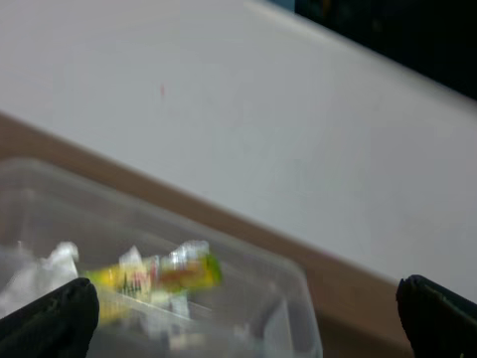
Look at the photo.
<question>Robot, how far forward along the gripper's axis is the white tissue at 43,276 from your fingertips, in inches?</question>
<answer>4</answer>
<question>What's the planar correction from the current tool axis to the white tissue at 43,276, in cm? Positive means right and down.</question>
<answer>[-14, 9]</answer>
